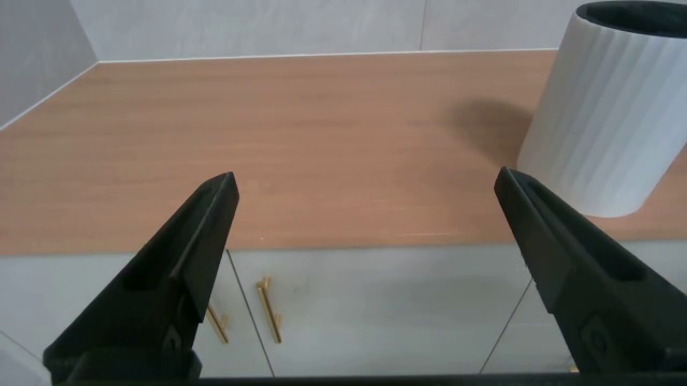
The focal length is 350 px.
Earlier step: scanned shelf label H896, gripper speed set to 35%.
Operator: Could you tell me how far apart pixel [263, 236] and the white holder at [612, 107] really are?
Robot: 14.7 inches
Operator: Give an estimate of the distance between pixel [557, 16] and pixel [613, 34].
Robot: 25.0 inches
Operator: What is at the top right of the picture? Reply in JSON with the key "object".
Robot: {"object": "white ribbed cylindrical container"}
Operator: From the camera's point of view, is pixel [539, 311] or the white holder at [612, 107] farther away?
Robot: Pixel [539, 311]
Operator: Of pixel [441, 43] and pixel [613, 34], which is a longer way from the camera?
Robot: Pixel [441, 43]
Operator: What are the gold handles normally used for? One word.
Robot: Opening
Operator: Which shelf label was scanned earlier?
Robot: The shelf label scanned earlier was H896.
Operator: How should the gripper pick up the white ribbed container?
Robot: Grip it gently around its sides and keep it upright.
